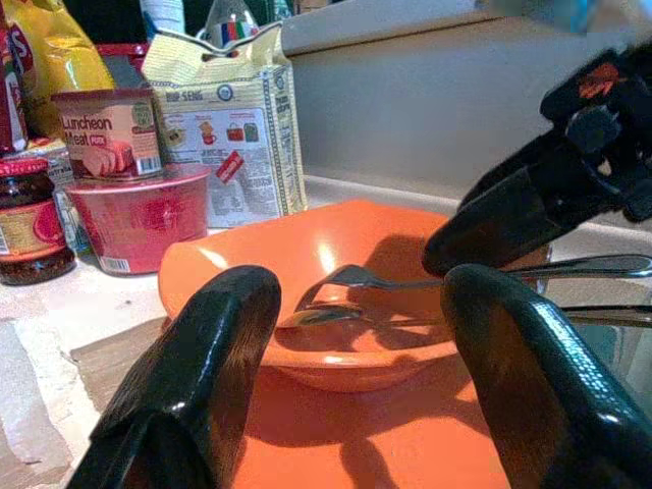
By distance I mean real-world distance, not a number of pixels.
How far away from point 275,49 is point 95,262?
9.08 inches

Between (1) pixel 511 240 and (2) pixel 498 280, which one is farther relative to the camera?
(1) pixel 511 240

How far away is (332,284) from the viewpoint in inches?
10.35

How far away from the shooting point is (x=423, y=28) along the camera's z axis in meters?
0.389

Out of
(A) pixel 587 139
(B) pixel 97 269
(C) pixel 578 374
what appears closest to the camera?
(C) pixel 578 374

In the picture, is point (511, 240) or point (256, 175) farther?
point (256, 175)

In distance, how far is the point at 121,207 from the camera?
11.84 inches

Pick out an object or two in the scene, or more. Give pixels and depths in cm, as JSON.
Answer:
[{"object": "orange bowl", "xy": [336, 255], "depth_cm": 28.2}]

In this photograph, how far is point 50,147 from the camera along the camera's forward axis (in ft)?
1.101

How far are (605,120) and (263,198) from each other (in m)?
0.297

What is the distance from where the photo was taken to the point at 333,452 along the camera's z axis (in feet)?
0.516

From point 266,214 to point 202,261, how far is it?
0.541 ft

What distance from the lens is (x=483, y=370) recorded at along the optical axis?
0.279 ft

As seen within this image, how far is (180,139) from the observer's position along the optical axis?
38.2 cm

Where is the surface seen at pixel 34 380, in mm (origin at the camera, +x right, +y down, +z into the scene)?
(-139, 64, 194)

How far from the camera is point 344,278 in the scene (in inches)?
9.91

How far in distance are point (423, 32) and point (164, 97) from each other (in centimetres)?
25.0

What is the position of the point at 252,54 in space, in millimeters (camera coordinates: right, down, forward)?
(-64, -156, 342)
